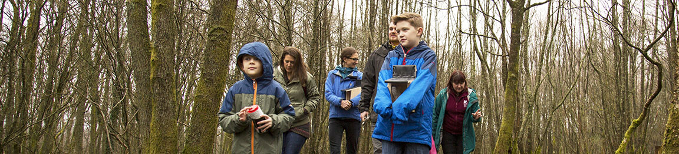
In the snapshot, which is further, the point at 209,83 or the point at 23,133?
the point at 23,133

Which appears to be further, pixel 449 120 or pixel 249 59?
pixel 449 120

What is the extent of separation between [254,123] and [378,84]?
0.87 meters

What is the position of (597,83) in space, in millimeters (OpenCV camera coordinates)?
(6037, 145, 9859)

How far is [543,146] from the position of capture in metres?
14.1

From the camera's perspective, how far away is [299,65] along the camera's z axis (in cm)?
406

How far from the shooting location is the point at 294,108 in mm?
3787

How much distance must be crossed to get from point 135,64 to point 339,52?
537 centimetres

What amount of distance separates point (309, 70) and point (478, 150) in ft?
15.2

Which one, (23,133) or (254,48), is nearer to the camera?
(254,48)

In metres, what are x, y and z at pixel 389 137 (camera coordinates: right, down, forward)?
(0.34, 0.41, 2.84)

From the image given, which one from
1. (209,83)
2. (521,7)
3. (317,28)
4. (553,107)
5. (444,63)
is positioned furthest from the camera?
(444,63)

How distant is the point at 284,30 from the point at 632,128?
563 cm

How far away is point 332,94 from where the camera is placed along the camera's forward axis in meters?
4.58

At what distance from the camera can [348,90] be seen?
178 inches

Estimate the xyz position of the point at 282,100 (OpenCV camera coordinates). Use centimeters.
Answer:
(-41, 17, 304)

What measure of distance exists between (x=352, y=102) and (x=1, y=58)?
4519mm

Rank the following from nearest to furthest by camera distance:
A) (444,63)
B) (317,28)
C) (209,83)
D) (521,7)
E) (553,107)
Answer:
(209,83), (521,7), (317,28), (553,107), (444,63)

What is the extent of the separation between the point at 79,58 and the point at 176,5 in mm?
2719

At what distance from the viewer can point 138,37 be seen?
279 centimetres

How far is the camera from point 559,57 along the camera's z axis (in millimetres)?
9398

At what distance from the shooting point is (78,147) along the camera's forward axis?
9.49 meters

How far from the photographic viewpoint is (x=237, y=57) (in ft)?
9.85
